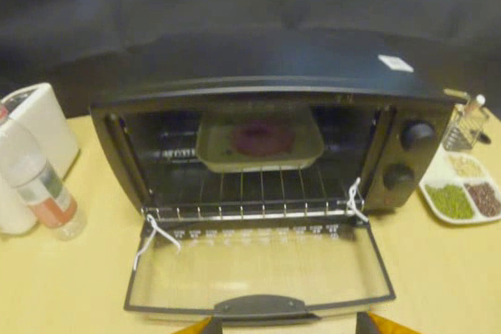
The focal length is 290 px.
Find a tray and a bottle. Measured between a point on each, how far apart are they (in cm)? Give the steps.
Tray: at (218, 155), depth ≈ 38.0 cm
Bottle: at (50, 212), depth ≈ 29.3 cm
Gap across the image ≈ 23.3 cm
Depth gap = 38.0 - 29.3 = 8.7 cm
Straight-line distance = √(gap across the image² + depth gap²) = √(23.3² + 8.7²) = 24.9 cm
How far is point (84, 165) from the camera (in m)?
0.438
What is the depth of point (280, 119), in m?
0.402
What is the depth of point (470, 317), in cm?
26.7
